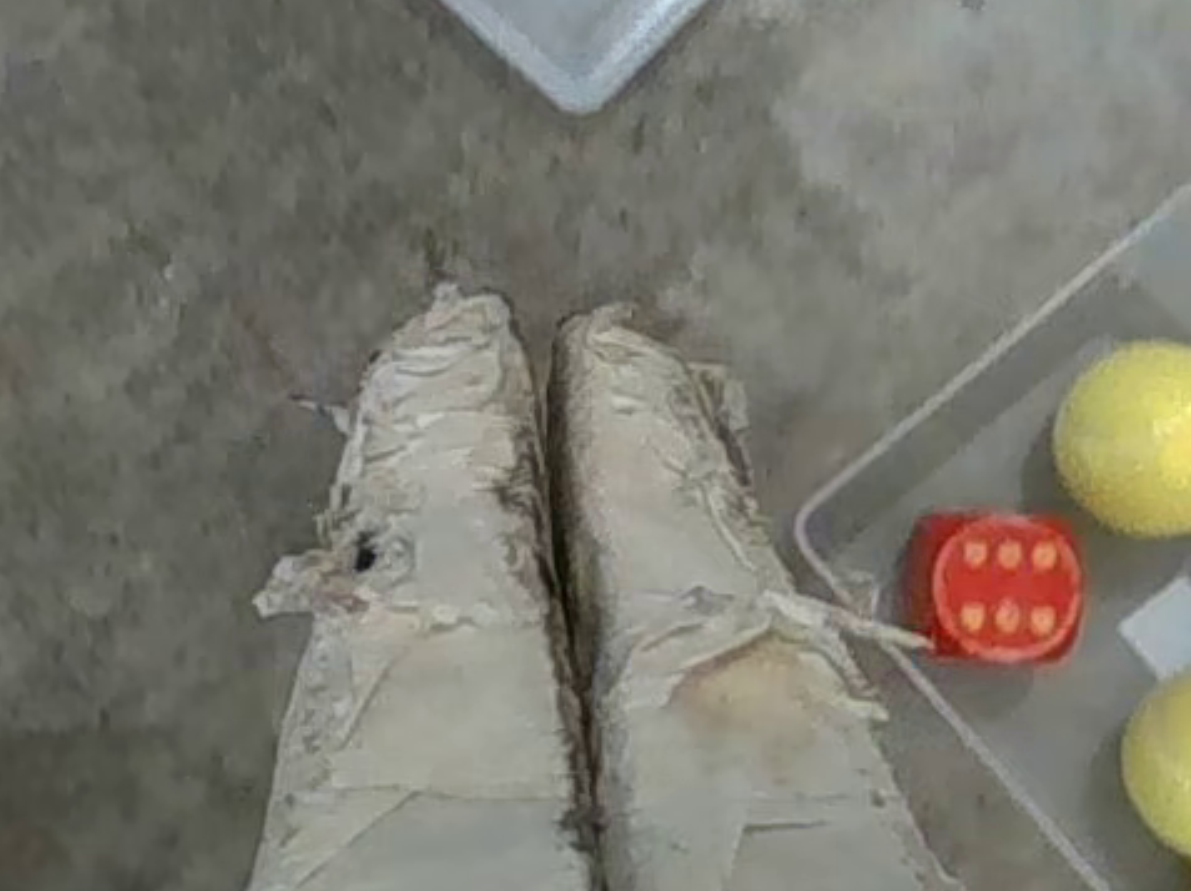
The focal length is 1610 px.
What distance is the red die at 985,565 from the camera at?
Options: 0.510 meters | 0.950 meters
0.510 meters
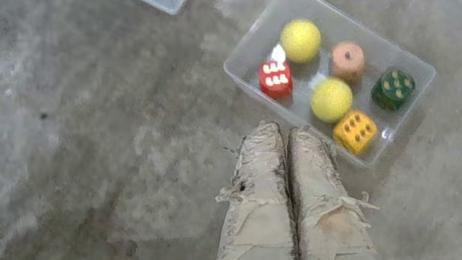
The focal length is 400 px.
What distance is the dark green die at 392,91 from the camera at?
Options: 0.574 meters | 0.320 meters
0.574 meters
